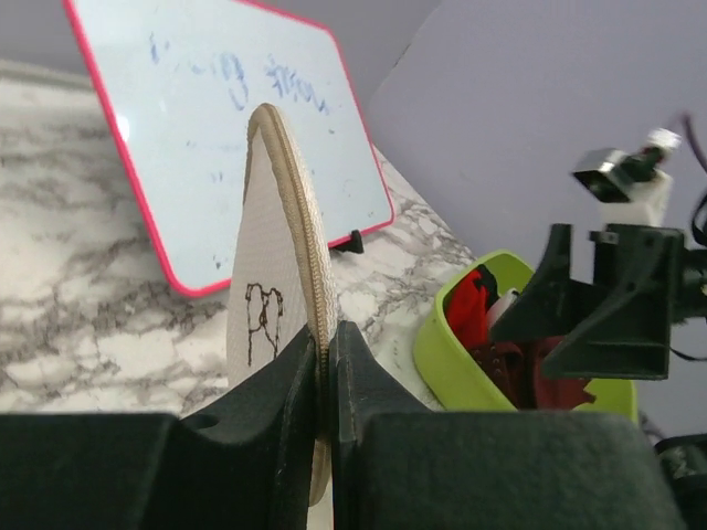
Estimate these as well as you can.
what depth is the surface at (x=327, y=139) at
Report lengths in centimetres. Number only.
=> 61.5
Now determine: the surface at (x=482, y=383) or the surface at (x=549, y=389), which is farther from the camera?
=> surface at (x=549, y=389)
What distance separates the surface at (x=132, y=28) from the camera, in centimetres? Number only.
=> 40.0
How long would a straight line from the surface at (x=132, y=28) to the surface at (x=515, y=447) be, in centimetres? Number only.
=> 46.8
